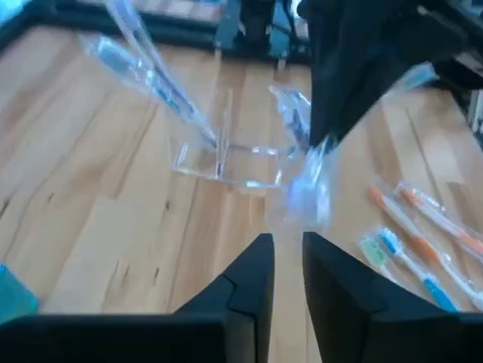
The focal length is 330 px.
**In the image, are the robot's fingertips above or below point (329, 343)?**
above

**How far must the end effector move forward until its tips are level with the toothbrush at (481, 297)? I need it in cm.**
16.4

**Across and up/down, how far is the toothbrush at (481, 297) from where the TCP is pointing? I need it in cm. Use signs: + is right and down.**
[+20.6, +15.7]

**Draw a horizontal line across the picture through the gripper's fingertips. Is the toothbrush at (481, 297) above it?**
no

